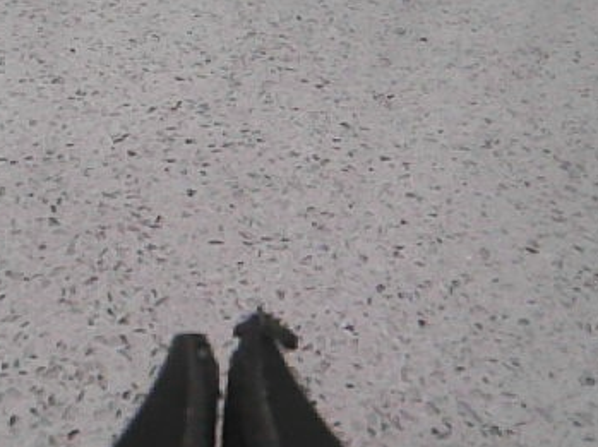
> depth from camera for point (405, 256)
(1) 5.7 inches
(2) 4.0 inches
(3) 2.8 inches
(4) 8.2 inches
(4)
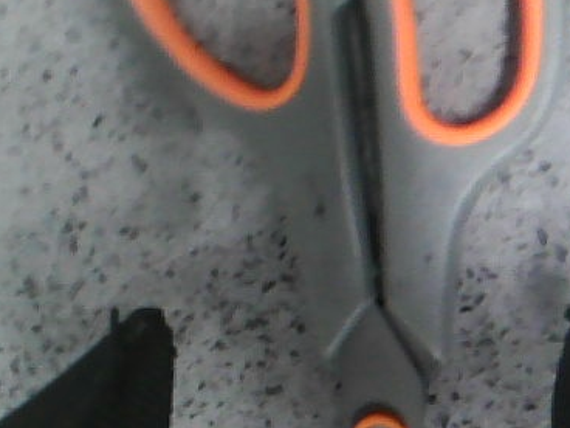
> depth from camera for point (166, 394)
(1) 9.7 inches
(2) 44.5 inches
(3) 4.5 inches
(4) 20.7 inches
(3)
